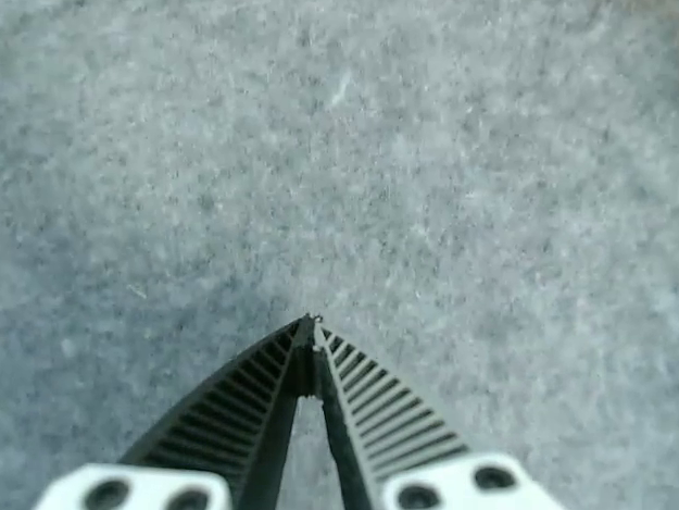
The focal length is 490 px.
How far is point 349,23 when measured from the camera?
0.15 m

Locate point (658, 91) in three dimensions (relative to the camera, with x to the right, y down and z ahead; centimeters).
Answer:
(9.9, -5.0, 15.1)

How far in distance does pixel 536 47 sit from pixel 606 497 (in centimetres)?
13.3

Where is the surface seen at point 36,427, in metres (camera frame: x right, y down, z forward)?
(-0.085, 0.048, 0.137)

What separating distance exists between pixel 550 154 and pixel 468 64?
1.48 inches

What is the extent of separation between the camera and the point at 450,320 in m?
0.14

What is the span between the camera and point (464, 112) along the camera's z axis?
0.493 ft

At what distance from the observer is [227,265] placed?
0.471 ft

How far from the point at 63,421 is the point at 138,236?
55 millimetres

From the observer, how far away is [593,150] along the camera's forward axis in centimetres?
14.8

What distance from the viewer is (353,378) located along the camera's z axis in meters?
0.10

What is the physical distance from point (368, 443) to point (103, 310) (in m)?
0.09

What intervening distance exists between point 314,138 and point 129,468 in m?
0.10

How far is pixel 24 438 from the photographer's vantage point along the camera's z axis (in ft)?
0.45

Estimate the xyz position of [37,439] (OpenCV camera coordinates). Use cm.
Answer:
(-8.4, 5.1, 13.7)

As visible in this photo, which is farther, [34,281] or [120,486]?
[34,281]

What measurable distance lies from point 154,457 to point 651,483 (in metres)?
0.13

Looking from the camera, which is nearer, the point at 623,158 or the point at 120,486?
the point at 120,486

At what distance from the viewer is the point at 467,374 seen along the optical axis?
0.14 metres

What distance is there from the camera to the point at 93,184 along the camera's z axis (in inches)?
5.82

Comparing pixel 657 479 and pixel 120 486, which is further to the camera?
pixel 657 479
